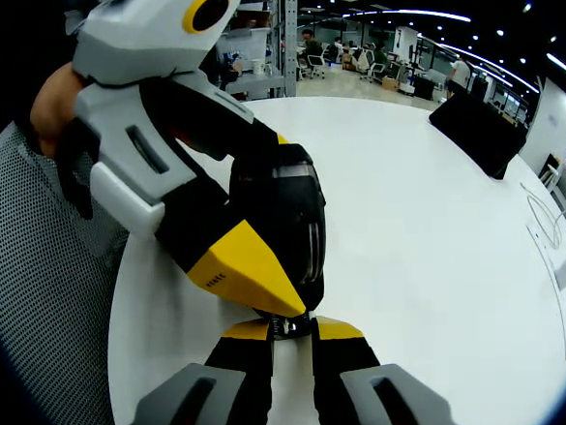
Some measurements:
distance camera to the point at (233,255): 2.7 inches.
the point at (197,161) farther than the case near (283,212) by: 6.4 inches.
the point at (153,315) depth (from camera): 4.6 inches.
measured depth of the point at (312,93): 109.3 inches.
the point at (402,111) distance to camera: 15.5 inches.
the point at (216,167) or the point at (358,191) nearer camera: The point at (358,191).
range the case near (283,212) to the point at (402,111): 19.1 inches.
